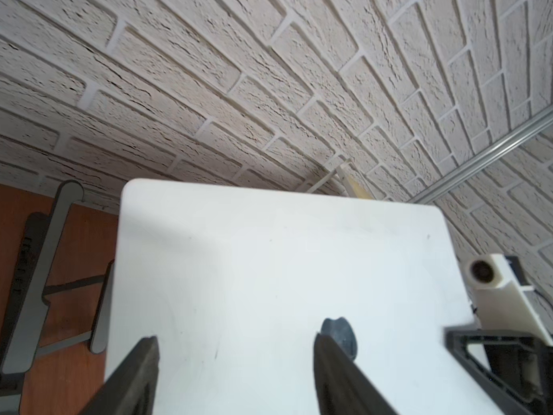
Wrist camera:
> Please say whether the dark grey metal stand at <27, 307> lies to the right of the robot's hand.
nope
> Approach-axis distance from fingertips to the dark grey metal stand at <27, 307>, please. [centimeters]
approximately 15 centimeters
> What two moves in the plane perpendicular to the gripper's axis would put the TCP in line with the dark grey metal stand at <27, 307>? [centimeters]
24 centimeters to the left; 16 centimeters down
